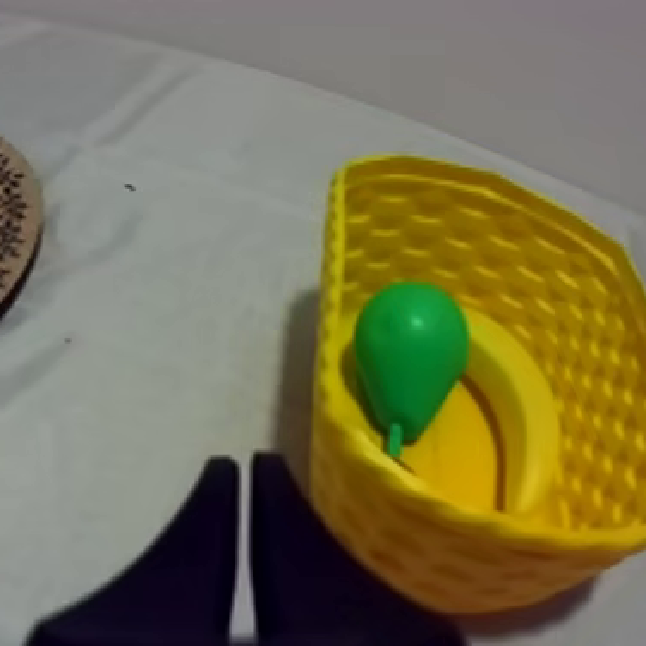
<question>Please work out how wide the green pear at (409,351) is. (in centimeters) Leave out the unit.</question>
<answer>5.6</answer>
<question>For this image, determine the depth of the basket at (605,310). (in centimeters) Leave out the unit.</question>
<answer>34.3</answer>
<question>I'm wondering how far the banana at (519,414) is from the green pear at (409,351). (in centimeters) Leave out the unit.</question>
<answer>8.2</answer>
